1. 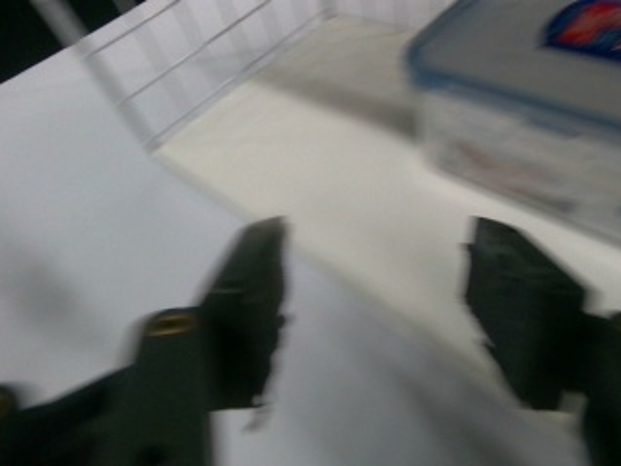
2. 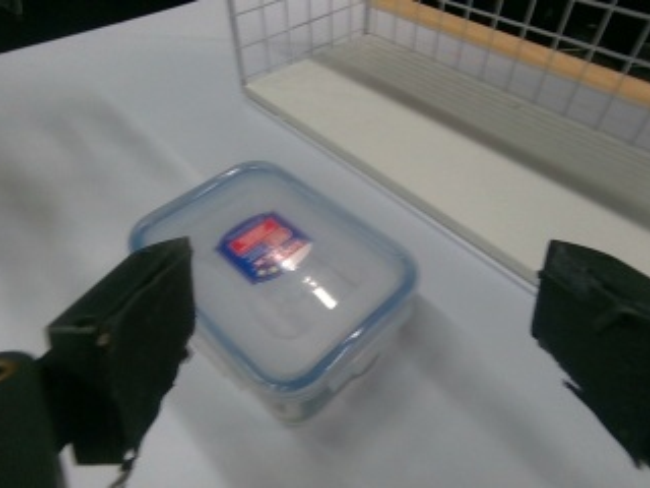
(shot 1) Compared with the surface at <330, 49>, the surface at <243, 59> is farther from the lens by 4.9 cm.
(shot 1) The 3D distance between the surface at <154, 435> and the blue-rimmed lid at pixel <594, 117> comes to 12.5 cm.
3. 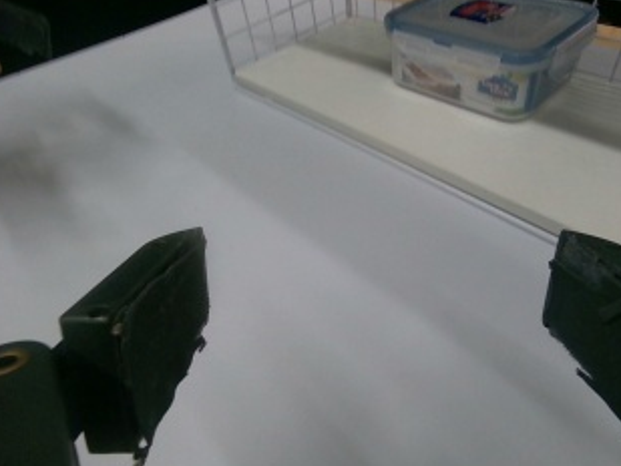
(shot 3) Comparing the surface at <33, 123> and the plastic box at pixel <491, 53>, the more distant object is the surface at <33, 123>.
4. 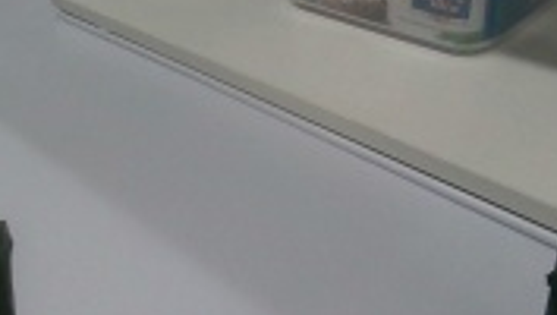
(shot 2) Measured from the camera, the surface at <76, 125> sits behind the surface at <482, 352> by 14.4 cm.
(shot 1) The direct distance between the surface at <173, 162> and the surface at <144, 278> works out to 6.5 cm.
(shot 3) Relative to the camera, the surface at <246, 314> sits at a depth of 22.4 cm.
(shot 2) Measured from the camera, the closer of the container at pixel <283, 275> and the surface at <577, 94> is the container at pixel <283, 275>.
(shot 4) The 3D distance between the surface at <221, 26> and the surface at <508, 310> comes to 20.6 cm.
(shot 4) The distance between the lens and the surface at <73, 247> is 24.5 cm.
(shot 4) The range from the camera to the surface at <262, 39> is 33.8 cm.
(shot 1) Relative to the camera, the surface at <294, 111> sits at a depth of 23.0 cm.
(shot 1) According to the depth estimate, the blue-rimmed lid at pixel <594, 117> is 10.9 cm from the camera.
